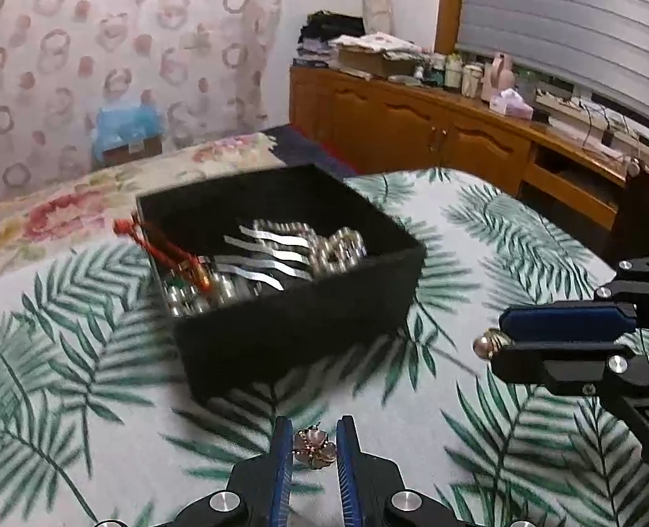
Operator: closer one? the black open box at [310, 327] / the floral blanket at [56, 209]
Robot: the black open box
Operator: For this image, determine the depth of the point at [351, 363].
Robot: approximately 19.5 centimeters
Operator: Tell me if the wooden sideboard at [440, 129] is nearer to the camera than 100 centimeters.
Robot: no
Operator: Determine the distance from the black open box at [310, 327] to the wooden sideboard at [440, 129].
Robot: approximately 144.7 centimeters
Operator: Estimate, in the real 3D scene, the distance from the point at [159, 318] to the floral blanket at [56, 209].
Robot: approximately 103.0 centimeters
Operator: I'd like the distance from the camera to the leaf-print bedspread at [6, 408].
Robot: approximately 14.4 centimeters
Operator: Assess if the point at [159, 318] is at a larger distance from the camera than the point at [581, 181].
Robot: no
Operator: Farther one, the point at [368, 408] or the point at [104, 317]?
Robot: the point at [104, 317]
